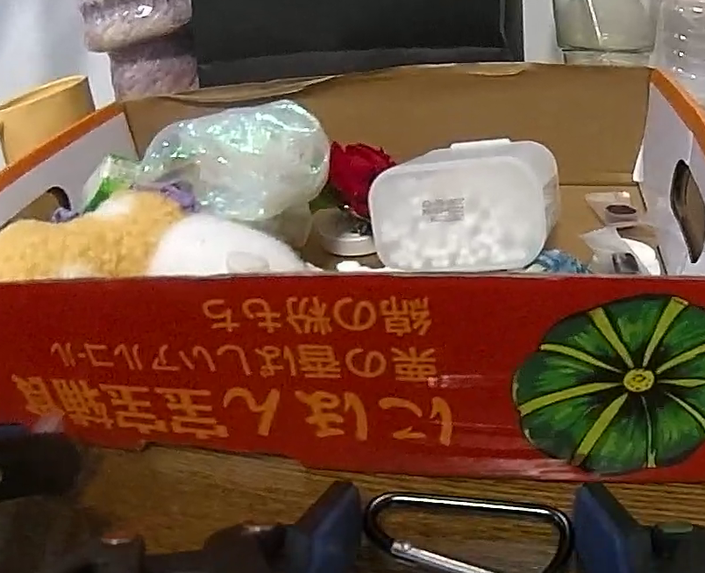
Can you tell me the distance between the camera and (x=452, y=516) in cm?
17.0

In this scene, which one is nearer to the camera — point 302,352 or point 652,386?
point 652,386

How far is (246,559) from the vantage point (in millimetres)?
85

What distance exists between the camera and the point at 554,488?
0.562 ft

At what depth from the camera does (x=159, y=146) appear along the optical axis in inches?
10.11

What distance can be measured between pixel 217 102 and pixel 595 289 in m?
0.30

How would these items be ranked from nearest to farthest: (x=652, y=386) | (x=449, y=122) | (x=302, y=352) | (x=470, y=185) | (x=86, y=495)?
(x=652, y=386)
(x=302, y=352)
(x=86, y=495)
(x=470, y=185)
(x=449, y=122)

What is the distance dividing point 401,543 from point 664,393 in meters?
0.08

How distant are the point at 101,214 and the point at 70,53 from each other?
1.953 ft

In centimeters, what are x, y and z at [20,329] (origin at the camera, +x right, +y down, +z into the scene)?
(-10.7, 1.1, 18.9)

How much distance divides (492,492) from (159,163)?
18.1 centimetres

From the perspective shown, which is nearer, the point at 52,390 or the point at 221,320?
the point at 221,320

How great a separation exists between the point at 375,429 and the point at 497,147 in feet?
0.49

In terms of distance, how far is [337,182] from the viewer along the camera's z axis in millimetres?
286

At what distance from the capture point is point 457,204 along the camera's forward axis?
23.0cm

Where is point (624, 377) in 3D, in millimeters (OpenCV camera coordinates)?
(65, 22, 147)

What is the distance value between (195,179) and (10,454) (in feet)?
0.43

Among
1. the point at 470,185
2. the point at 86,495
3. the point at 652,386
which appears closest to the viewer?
the point at 652,386

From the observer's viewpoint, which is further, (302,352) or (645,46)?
(645,46)

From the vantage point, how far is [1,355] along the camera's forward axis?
0.659 feet

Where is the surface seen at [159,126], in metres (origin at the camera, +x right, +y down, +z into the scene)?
(-0.127, -0.103, 0.401)

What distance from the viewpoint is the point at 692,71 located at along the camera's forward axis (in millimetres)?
440

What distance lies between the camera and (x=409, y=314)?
0.498 ft
